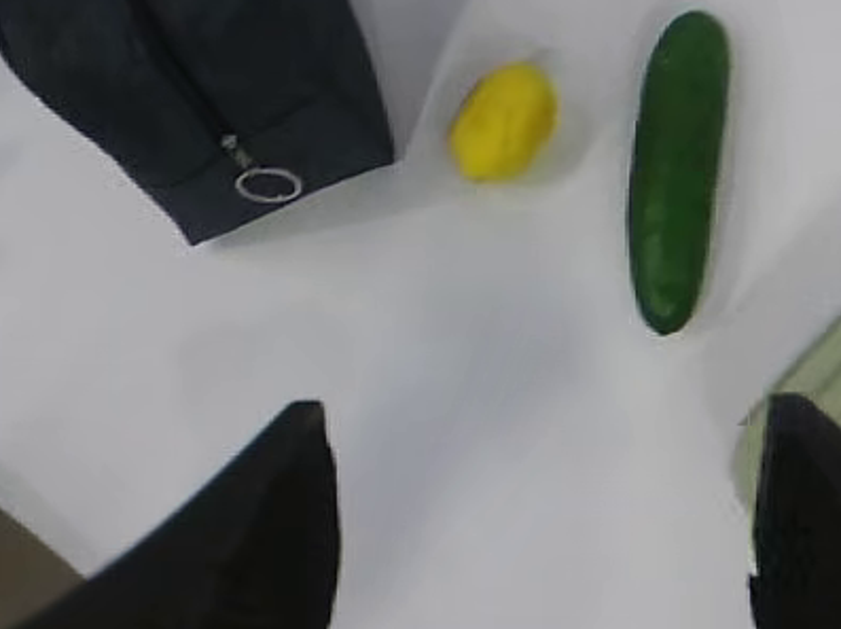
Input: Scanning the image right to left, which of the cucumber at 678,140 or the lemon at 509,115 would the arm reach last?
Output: the lemon
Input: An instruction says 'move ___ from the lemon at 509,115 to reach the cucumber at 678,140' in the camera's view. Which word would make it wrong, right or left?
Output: left
